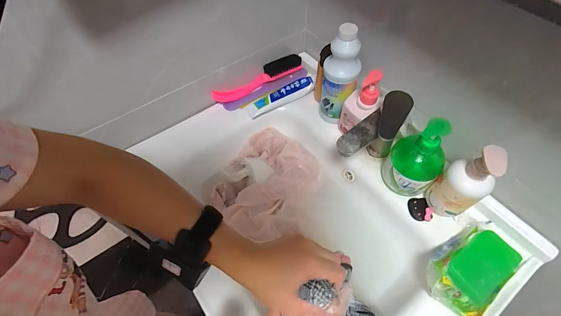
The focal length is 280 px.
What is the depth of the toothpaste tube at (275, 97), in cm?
60.9
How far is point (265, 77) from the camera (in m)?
0.63
